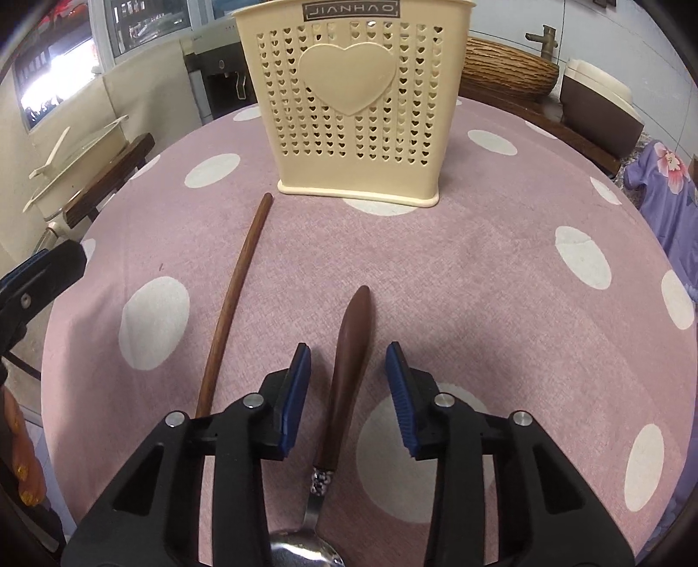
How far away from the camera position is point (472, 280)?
0.506 ft

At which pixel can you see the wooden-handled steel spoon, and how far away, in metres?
(349, 371), 0.119 metres

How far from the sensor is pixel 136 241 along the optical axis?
0.198 metres

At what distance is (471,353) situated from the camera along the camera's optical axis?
128 millimetres

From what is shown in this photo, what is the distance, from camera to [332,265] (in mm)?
166

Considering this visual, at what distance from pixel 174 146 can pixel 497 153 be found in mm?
473

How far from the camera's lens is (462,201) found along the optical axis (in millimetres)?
200

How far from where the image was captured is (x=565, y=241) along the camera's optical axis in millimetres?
172

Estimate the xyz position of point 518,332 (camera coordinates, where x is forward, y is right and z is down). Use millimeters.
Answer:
(132, 99, 29)

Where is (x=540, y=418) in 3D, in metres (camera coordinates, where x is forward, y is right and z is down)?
(0.101, 0.102, 0.072)

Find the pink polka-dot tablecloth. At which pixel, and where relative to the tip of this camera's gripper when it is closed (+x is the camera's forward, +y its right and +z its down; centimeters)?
(501, 271), offset (2.9, 10.2, -4.4)

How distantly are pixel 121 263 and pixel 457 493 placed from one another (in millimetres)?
279

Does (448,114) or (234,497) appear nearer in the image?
(234,497)

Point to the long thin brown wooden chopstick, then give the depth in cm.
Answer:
(233, 301), 15.1 cm

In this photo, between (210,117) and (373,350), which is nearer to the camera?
(373,350)

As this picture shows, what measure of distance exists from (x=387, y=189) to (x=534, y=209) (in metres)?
0.141

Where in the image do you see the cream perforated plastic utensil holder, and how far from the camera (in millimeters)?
[353,100], 138 millimeters

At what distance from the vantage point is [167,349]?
13.5 centimetres

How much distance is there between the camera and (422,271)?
16.0cm

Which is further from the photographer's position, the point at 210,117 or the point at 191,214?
the point at 210,117

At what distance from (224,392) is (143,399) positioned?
0.060 m
